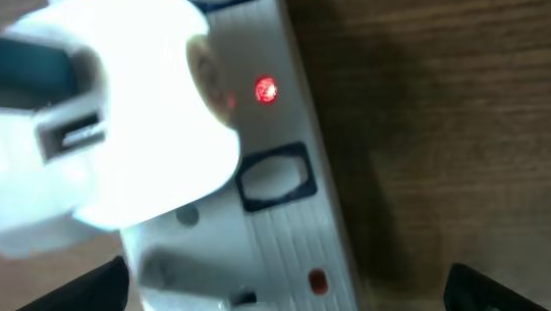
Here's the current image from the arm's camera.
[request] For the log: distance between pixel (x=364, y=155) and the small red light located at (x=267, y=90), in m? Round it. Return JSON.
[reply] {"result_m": 0.04}
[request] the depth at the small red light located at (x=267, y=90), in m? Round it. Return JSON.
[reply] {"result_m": 0.09}
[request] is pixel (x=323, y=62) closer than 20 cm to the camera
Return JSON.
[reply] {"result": true}
